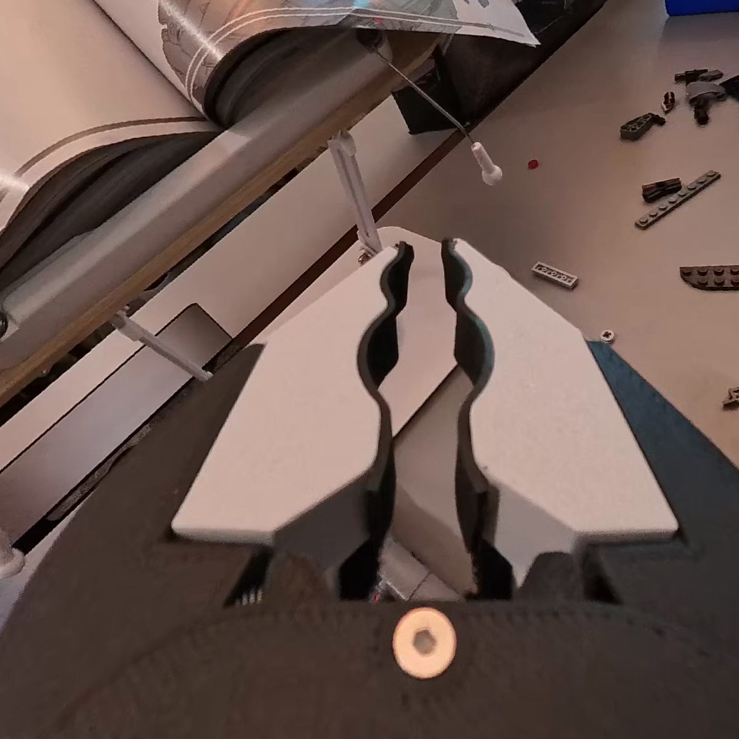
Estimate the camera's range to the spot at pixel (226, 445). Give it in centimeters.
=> The distance between the lens and the spot at pixel (226, 445) is 8.0 cm.
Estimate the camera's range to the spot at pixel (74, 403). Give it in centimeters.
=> The distance between the lens and the spot at pixel (74, 403) is 48.9 cm.
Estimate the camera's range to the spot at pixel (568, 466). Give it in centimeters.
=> The distance between the lens and the spot at pixel (568, 466) is 7.1 cm.
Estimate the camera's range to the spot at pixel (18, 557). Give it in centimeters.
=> The distance between the lens and the spot at pixel (18, 557) is 21.6 cm.
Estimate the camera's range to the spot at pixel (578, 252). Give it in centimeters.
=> The distance between the lens and the spot at pixel (578, 252) is 31.2 cm.
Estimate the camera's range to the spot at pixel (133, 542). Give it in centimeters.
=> The distance between the lens and the spot at pixel (133, 542) is 7.0 cm.
